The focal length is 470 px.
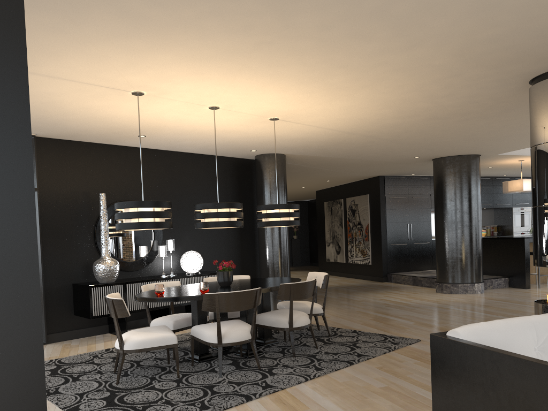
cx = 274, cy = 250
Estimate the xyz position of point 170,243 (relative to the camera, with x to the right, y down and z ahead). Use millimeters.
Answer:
(-1575, -107, 7221)

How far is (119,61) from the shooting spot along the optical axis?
3.74m

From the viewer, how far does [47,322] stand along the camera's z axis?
6267mm

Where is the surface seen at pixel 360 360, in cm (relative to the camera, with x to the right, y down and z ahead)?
(87, 110, 475)

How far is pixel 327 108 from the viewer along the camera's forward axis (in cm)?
540

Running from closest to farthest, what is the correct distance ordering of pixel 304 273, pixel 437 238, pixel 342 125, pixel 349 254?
pixel 342 125, pixel 437 238, pixel 349 254, pixel 304 273

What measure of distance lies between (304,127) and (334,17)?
3.16 m

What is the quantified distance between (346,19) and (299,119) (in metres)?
2.68

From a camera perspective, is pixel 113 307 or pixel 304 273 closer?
pixel 113 307

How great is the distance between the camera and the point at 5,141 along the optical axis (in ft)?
4.27

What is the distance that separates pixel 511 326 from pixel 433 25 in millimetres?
2161

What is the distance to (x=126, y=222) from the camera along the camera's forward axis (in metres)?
4.36

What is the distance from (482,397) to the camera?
86.1 inches

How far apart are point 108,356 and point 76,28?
11.6 feet

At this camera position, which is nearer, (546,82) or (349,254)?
(546,82)

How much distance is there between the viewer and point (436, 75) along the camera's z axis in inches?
174

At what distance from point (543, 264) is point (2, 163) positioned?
4709 mm

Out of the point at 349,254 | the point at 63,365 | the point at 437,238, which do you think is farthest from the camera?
the point at 349,254

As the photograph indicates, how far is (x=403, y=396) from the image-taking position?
3708 millimetres

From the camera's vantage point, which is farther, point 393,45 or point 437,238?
point 437,238

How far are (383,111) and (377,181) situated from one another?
6.66 meters

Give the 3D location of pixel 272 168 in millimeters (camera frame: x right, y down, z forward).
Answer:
(-32, -1419, 8183)

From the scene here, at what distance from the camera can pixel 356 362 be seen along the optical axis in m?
4.70
